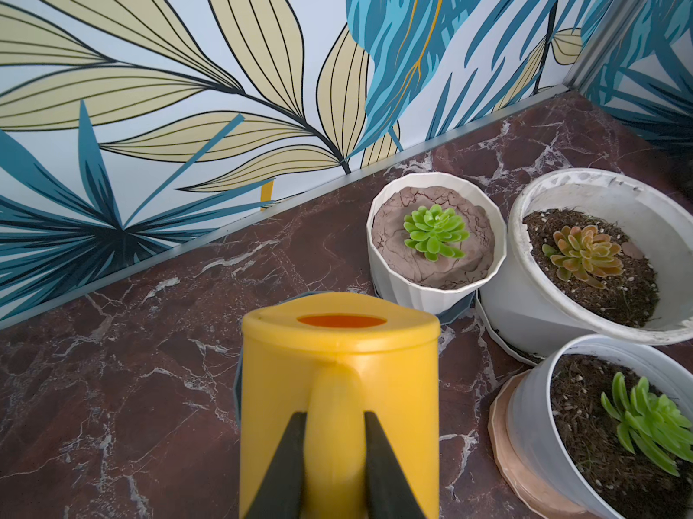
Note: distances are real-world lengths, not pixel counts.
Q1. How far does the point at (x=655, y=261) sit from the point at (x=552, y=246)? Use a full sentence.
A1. The vector from the point at (x=552, y=246) to the point at (x=655, y=261) has a length of 94 millimetres.

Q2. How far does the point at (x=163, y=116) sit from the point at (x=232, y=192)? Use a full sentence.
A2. The vector from the point at (x=232, y=192) to the point at (x=163, y=116) has a length of 136 millimetres.

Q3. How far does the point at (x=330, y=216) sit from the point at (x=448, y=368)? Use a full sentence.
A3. The vector from the point at (x=448, y=368) to the point at (x=330, y=216) has a length of 283 millimetres.

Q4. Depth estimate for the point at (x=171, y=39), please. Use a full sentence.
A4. Looking through the camera, the point at (x=171, y=39) is about 289 millimetres away.

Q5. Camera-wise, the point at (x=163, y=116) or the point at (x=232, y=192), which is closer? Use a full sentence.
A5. Of the point at (x=163, y=116) and the point at (x=232, y=192), the lower depth value goes to the point at (x=163, y=116).

